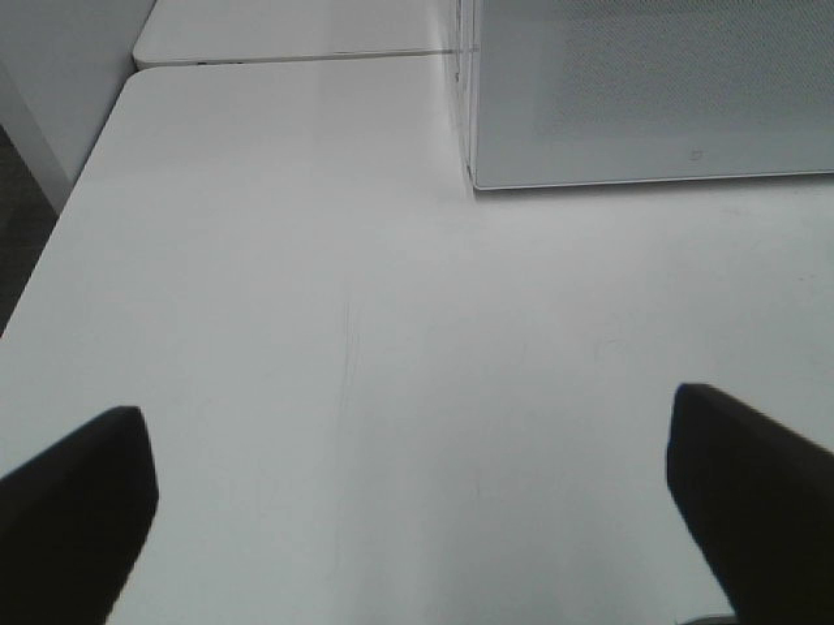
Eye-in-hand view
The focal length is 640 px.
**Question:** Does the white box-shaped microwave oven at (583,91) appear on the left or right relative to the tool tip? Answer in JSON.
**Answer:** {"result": "right"}

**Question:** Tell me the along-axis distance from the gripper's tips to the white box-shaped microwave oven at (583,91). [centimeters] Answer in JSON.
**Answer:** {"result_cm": 38.0}

